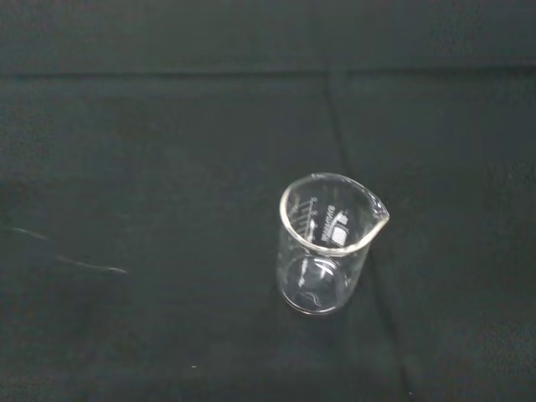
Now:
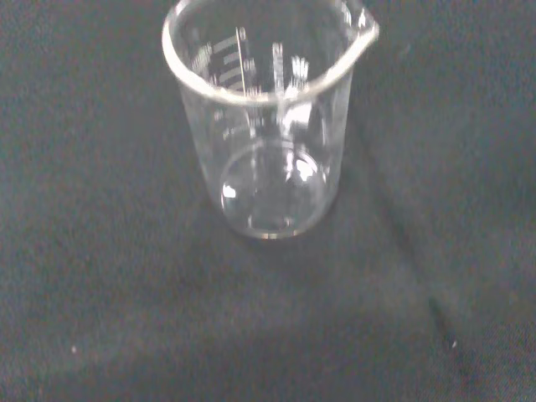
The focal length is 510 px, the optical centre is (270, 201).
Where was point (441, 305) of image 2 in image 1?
[407, 370]
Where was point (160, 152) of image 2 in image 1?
[246, 249]
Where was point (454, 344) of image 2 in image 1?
[410, 393]
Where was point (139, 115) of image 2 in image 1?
[234, 223]
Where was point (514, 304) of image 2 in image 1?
[449, 375]
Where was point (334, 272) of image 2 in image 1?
[347, 342]
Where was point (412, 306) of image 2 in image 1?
[391, 368]
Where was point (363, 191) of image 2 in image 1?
[369, 293]
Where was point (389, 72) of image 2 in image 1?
[393, 216]
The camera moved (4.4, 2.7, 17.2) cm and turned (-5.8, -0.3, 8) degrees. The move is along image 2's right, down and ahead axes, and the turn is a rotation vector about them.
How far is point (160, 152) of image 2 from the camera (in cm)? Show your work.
Same point in image 1: (246, 249)
Lens distortion: small
With the camera's turn undone = (246, 249) rotated by (5.8, 0.3, -8) degrees = (252, 200)
Shift in x = 252 - 160 = 92 px
Pixels from centre = 252 - 270 = -18 px
Depth = (focal length * move right - pixels from centre * move ahead) / shift = (510 * 4.4 - (-18) * 17.2) / 92 = (2244 - (-309.6)) / 92 = 2553.6 / 92 = 27.8 cm
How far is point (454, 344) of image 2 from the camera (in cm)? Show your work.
Same point in image 1: (410, 393)
Lens distortion: small
With the camera's turn undone = (410, 393) rotated by (5.8, 0.3, -8) degrees = (430, 316)
Shift in y = 316 - 344 = -28 px
Pixels from centre = 316 - 201 = 115 px
Depth = (focal length * move down - pixels from centre * move ahead) / shift = (510 * 2.7 - 115 * 17.2) / (-28) = (1377 - 1978) / (-28) = -601 / (-28) = 21.5 cm
